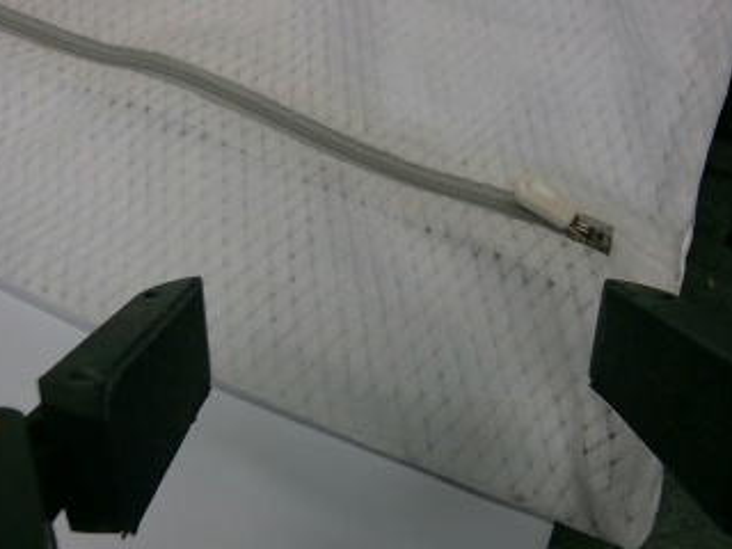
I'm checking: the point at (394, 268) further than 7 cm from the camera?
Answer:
yes
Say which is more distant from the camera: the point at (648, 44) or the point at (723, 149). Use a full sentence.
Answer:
Comparing how far the point at (648, 44) and the point at (723, 149) are from the camera, the farther is the point at (723, 149).
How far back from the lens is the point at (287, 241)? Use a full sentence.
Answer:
The depth at the point at (287, 241) is 15.5 cm.
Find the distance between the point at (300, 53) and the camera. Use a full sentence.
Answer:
The camera sees the point at (300, 53) at a depth of 18.1 cm.
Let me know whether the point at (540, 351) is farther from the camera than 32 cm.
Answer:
no
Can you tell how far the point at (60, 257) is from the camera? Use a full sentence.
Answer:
The point at (60, 257) has a depth from the camera of 15.5 cm.
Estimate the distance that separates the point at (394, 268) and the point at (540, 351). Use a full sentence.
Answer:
The point at (394, 268) and the point at (540, 351) sit about 4.8 cm from each other.
